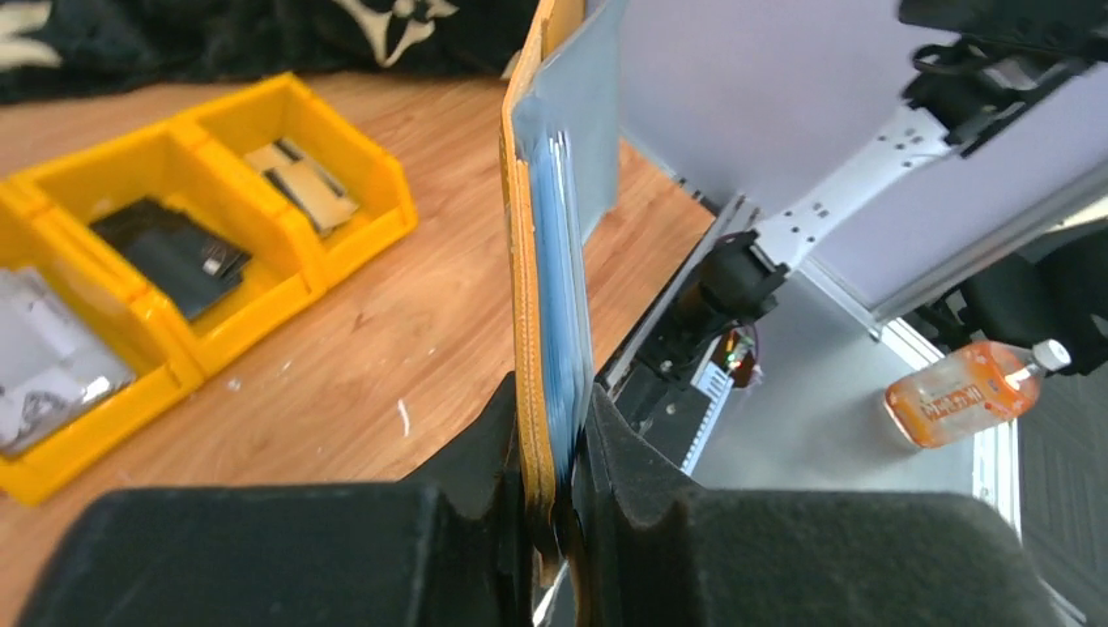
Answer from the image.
**Is the orange bottle near column 971, row 392's width bigger than 200 mm? (yes/no)**
no

**what depth is the orange bottle near column 971, row 392 at
Reply in plain English.**
Roughly 677 mm.

